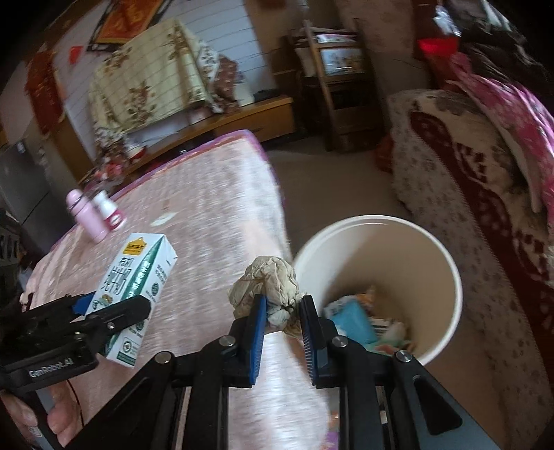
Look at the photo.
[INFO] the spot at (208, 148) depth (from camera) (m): 0.605
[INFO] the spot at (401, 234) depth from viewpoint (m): 0.329
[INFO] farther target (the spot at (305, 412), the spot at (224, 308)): spot at (224, 308)
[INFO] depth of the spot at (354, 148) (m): 1.178
